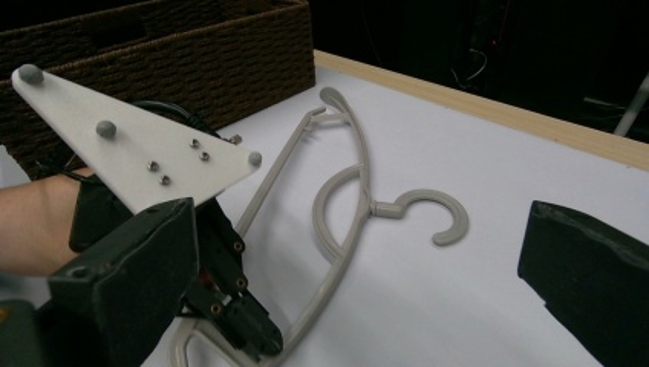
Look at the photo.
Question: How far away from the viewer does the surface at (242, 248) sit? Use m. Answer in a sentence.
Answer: From the viewpoint of this photo, the surface at (242, 248) is 0.212 metres away.

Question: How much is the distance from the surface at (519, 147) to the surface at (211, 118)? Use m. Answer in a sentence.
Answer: The segment joining the surface at (519, 147) and the surface at (211, 118) has a length of 0.365 metres.

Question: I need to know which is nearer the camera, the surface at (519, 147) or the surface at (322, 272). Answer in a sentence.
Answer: Between the surface at (322, 272) and the surface at (519, 147), the nearer to the camera turns out to be the surface at (322, 272).

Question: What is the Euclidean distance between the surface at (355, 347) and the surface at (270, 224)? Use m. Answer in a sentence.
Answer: The real-world distance between the surface at (355, 347) and the surface at (270, 224) is approximately 0.135 metres.

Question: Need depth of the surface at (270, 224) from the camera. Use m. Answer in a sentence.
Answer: Along the camera's viewing axis, the surface at (270, 224) is 0.308 metres out.

